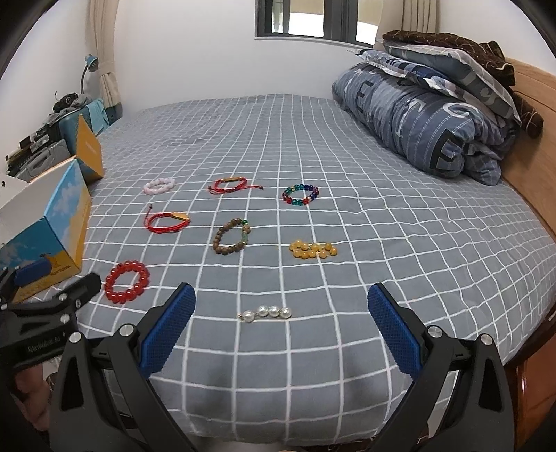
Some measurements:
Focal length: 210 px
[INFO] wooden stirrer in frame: False.
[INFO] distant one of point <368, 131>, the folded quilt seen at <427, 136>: Point <368, 131>.
